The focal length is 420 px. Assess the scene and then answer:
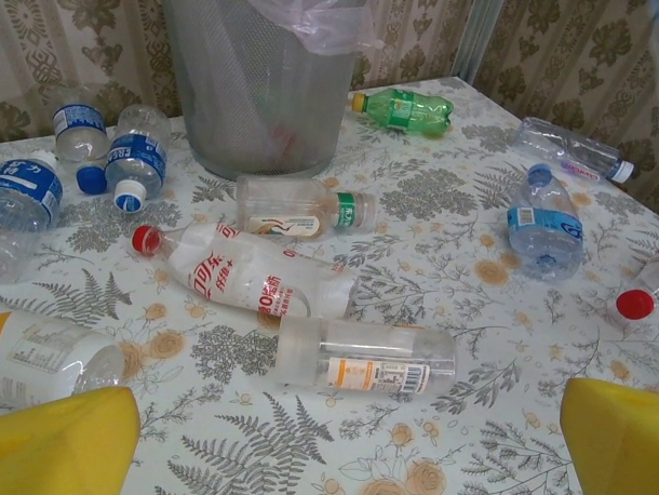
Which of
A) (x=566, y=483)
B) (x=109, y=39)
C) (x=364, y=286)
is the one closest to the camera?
(x=566, y=483)

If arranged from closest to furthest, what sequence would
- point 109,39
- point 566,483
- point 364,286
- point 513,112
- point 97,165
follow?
1. point 566,483
2. point 364,286
3. point 97,165
4. point 109,39
5. point 513,112

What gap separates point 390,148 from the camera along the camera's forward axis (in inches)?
26.01

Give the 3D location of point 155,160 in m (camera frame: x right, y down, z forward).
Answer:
(-0.200, -0.100, 0.485)

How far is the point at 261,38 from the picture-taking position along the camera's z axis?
0.411 m

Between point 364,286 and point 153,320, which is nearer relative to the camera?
point 153,320

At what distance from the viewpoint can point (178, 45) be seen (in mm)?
458

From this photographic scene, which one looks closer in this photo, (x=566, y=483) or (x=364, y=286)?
(x=566, y=483)

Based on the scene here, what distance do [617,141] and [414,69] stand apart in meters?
0.405

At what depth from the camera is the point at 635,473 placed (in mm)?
69

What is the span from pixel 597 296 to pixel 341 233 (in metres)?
0.318

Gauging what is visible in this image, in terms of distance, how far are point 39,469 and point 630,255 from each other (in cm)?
66.5

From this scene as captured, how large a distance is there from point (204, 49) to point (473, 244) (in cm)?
38.4

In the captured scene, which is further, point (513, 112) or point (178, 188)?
point (513, 112)

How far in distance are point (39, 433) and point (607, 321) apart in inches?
21.43

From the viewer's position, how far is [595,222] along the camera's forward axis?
597 mm

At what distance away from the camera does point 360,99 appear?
67.9 centimetres

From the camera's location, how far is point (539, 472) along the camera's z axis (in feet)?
1.131

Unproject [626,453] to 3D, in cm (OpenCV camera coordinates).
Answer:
(5.2, 3.6, 7.1)

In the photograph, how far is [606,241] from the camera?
0.570 meters

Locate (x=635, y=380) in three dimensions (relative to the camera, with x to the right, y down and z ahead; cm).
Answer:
(31.4, 13.7, 41.9)

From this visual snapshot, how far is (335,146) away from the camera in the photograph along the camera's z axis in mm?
601

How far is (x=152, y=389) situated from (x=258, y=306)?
0.113 m
